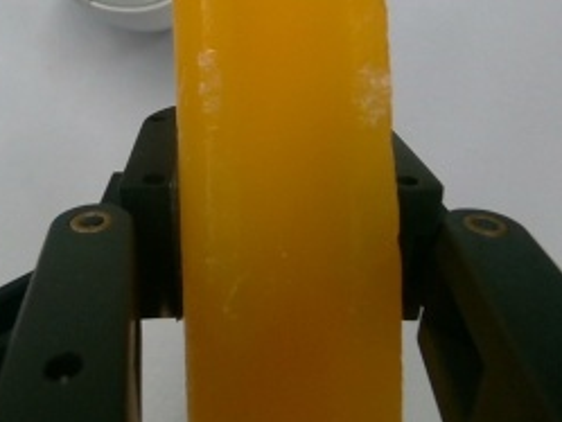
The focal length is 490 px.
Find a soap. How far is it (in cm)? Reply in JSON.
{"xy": [283, 71], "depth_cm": 7.6}
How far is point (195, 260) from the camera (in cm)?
7.6
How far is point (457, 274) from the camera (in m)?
0.070
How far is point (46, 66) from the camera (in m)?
0.245
